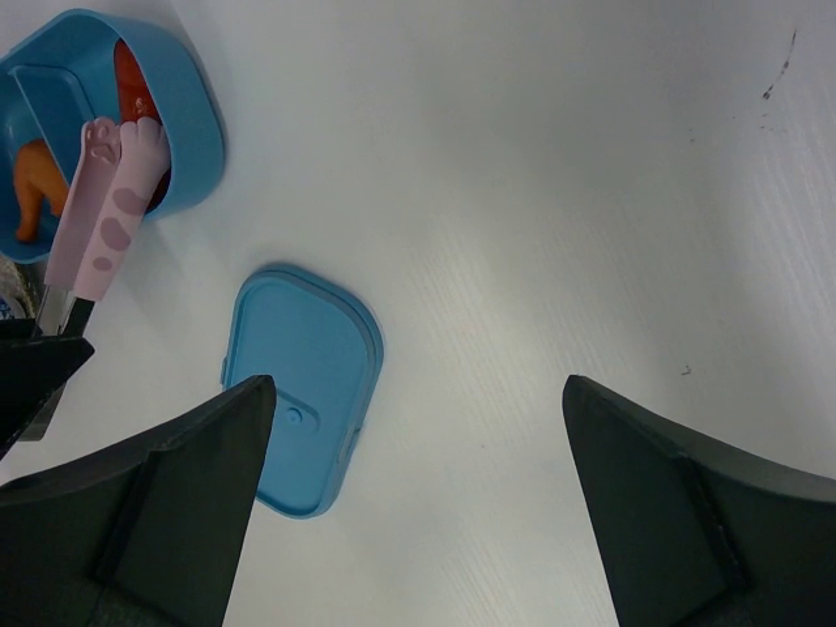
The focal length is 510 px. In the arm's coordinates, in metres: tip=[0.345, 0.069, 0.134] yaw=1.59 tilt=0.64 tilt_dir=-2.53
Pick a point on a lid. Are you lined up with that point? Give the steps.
Lid: pixel (303, 332)
Where the gripper would land if lowered straight down: (512, 279)
Error right in the picture ≈ -0.122 m
Error up in the picture ≈ -0.044 m
Picture right, in the arm's axes = (cos(yaw), sin(yaw)) = (cos(1.59), sin(1.59)) = (-0.019, 1.000)
Picture up, in the arm's axes = (-sin(yaw), cos(yaw)) = (-1.000, -0.019)
Move = error right × picture right + error up × picture up = -0.122 × (-0.019, 1.000) + (-0.044) × (-1.000, -0.019) = (0.046, -0.121) m
Goal = tip + move = (0.345, 0.069) + (0.046, -0.121) = (0.391, -0.052) m
Length of the move = √(0.046² + (-0.121)²) = 0.129 m
Lined up (within 0.02 m)? 0.129 ≥ 0.02, so no
